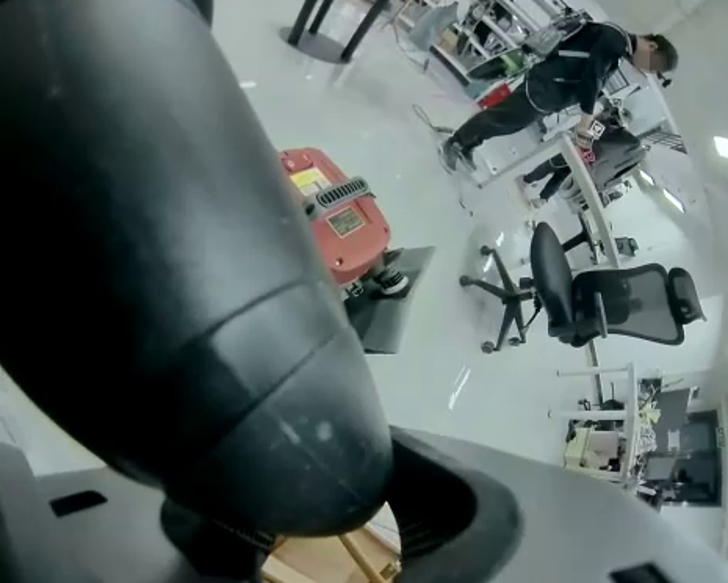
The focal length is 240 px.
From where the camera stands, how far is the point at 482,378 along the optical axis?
1.172 m

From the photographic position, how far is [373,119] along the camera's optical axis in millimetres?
1304

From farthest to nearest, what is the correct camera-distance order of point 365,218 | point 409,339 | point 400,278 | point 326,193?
point 409,339
point 400,278
point 365,218
point 326,193

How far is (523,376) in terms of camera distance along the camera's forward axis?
1.453 meters

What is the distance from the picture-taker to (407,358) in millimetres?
925

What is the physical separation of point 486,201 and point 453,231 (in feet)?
2.399

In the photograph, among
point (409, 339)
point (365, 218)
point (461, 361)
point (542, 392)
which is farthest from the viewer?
point (542, 392)

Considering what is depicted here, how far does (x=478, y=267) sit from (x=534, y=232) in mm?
402

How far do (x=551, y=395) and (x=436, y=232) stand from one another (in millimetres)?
1853

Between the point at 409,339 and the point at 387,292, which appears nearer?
the point at 387,292

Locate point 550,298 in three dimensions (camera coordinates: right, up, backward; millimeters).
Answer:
(796, -15, -882)

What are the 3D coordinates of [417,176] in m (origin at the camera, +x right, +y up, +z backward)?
(0.317, 0.679, -1.335)

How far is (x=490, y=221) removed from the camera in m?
1.720

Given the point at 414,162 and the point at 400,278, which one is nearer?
the point at 400,278

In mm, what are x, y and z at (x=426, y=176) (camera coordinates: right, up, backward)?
(390, 711, -1392)

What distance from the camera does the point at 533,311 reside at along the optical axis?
5.545ft

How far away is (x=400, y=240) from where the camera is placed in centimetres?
108.6

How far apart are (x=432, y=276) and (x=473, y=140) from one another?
1104mm

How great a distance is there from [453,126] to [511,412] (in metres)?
2.422

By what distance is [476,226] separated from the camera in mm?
1555

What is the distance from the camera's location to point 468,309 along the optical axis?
123.9 centimetres

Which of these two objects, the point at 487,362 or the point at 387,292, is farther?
the point at 487,362

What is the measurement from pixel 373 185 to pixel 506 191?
1.844 m
